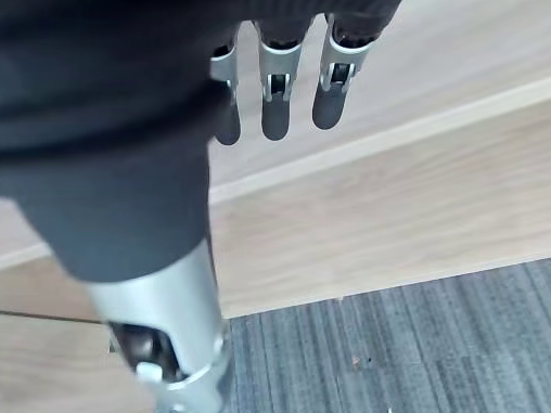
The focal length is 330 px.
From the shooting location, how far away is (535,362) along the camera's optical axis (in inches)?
19.78

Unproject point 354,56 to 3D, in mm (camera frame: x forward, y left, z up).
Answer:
(128, -28, 55)

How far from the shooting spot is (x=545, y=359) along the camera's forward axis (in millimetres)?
500

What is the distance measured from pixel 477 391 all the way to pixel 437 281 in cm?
16.4

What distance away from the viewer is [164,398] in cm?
8.4

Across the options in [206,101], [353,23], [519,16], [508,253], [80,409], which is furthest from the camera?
[508,253]

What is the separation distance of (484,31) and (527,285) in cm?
48.7

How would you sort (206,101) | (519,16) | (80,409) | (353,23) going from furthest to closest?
(80,409) > (519,16) > (353,23) > (206,101)

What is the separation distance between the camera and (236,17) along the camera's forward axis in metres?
0.064

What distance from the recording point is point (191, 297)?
0.235 ft

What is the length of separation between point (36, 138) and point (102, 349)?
544 mm

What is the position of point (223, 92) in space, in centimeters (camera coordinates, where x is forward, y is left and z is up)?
(6.3, 1.0, 2.2)

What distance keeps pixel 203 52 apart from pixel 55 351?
1.637ft

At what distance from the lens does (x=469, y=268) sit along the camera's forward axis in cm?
55.5

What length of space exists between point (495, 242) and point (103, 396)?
2.076ft

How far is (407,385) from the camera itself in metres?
0.536

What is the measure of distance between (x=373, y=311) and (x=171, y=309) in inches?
22.81

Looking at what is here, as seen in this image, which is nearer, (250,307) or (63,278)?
(63,278)

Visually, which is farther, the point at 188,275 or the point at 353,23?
the point at 353,23

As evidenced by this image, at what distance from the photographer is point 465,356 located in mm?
529

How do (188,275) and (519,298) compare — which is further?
(519,298)

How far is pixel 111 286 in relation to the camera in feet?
0.214

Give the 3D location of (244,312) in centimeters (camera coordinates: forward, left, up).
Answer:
(62.2, 6.0, -20.3)
